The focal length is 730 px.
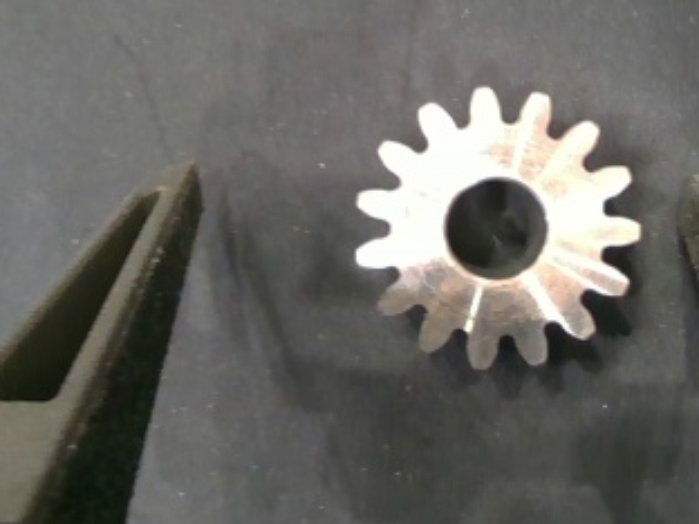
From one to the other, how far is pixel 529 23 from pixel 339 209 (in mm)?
49

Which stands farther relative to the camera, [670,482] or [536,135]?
[670,482]

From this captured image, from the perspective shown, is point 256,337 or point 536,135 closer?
point 536,135

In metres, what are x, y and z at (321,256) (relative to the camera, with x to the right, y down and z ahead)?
(-0.005, -0.001, 0.137)

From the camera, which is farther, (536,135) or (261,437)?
(261,437)

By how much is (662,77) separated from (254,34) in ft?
0.25

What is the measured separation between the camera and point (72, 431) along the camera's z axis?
0.248 feet

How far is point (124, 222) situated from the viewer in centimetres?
10.7

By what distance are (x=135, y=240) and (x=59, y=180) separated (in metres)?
0.04

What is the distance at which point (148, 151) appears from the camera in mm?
138

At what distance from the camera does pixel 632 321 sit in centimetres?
13.2

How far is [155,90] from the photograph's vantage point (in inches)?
5.40

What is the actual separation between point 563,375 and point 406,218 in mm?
48

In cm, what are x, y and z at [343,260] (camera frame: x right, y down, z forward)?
(-0.1, 0.0, 13.7)

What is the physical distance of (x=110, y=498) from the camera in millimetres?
86

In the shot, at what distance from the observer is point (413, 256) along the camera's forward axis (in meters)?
0.11

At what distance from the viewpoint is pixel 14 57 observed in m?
0.14

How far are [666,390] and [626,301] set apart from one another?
18 millimetres

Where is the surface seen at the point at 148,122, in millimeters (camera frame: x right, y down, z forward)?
(-38, -27, 138)

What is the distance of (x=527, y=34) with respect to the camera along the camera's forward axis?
5.06 inches

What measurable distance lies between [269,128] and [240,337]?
0.131ft
